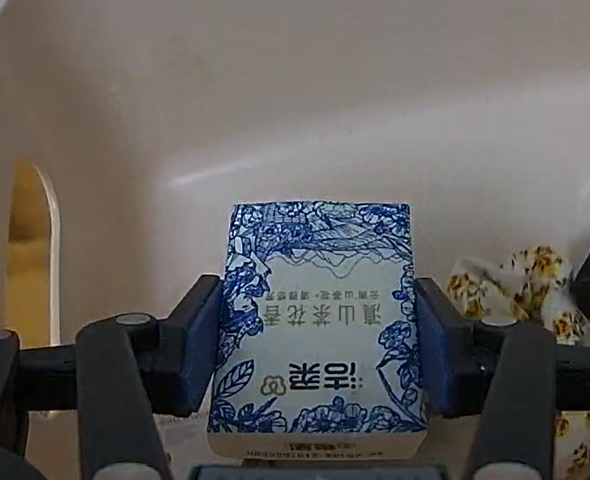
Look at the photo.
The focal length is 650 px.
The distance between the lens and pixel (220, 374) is 13.9 centimeters.
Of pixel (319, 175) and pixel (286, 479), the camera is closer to pixel (286, 479).
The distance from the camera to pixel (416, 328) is 13.9 centimeters.
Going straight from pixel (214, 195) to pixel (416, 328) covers 15.0 centimeters.
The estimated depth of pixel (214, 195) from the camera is 27.1 centimeters.
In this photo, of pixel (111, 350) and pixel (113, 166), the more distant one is pixel (113, 166).
